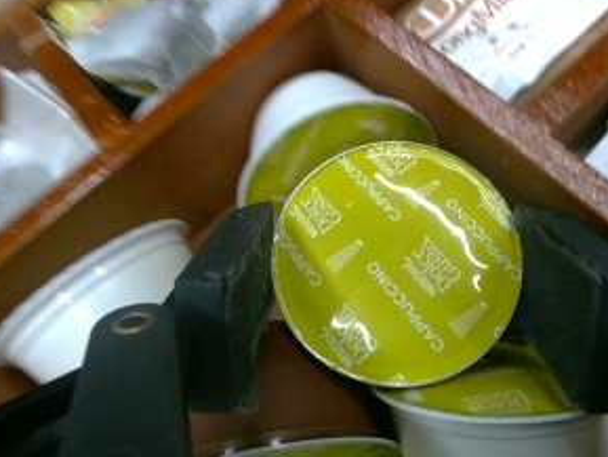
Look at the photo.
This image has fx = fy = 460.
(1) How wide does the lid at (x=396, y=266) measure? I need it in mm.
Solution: Around 46 mm across.
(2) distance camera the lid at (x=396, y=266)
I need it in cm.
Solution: Around 9.1 cm.
